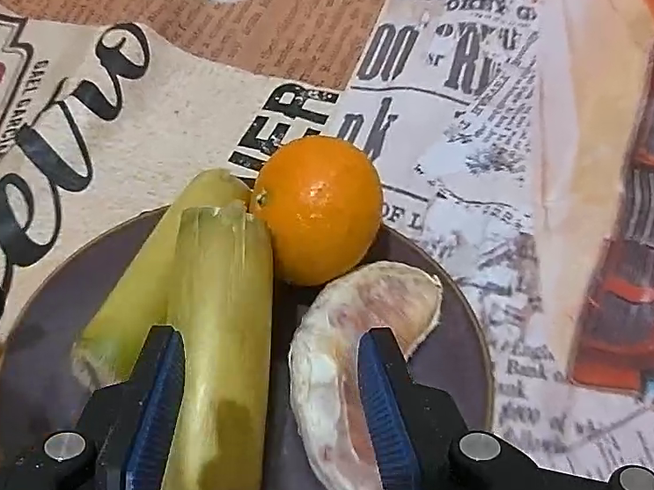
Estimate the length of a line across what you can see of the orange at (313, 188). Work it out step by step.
Real size ≈ 5.7 cm
Edge pixels: (296, 140), (344, 273)
Apparent size = √((344 − 296)² + (273 − 140)²) = 141 px
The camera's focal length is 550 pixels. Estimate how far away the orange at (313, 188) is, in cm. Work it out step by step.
Distance from the camera = focal length × real size / apparent size = 550 × 5.7 / 141 = 22.2 cm
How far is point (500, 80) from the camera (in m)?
0.303
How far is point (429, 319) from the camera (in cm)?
21.4
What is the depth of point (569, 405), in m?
0.179
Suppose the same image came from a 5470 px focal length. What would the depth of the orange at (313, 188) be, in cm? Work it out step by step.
Distance from the camera = focal length × real size / apparent size = 5470 × 5.7 / 141 = 221.1 cm
